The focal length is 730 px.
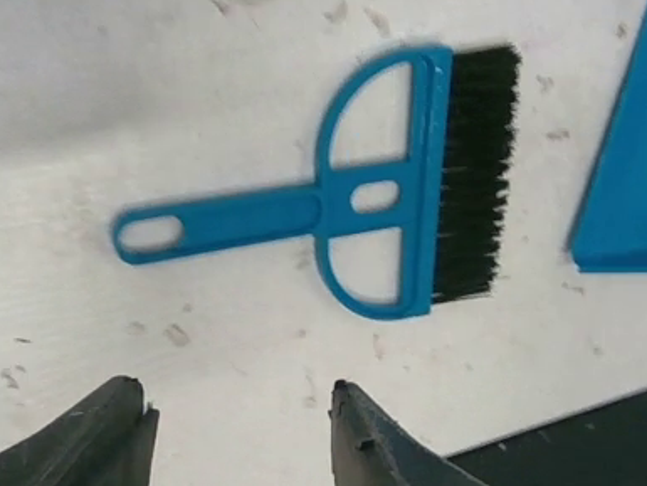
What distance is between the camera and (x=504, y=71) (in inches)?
11.29

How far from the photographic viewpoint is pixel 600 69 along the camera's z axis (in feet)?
1.012

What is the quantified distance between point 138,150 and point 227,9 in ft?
0.175

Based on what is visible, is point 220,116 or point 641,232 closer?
point 220,116

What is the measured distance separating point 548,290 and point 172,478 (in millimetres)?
191

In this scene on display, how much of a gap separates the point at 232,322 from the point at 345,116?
0.088 meters

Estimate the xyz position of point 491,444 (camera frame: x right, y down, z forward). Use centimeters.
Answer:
(8.6, 10.4, 37.3)

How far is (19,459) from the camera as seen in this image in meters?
0.090

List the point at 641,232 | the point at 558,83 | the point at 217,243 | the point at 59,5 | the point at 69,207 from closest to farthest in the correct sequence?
the point at 59,5 → the point at 69,207 → the point at 217,243 → the point at 558,83 → the point at 641,232

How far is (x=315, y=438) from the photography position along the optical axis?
0.322 meters

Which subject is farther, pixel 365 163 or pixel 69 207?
pixel 365 163

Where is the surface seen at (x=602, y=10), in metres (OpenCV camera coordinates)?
(0.106, -0.088, 0.297)

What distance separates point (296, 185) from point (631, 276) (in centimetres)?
18.9

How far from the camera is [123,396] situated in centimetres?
11.9

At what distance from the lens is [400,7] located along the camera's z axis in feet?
0.858

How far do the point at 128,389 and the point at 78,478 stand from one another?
36 millimetres

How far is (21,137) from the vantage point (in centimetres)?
22.3

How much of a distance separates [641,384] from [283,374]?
216 millimetres

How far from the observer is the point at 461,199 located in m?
0.300

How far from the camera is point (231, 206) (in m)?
0.260

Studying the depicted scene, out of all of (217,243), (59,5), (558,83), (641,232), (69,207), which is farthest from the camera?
(641,232)

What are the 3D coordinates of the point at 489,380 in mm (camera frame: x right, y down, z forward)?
(80, 67, 354)

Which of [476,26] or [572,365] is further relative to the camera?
[572,365]
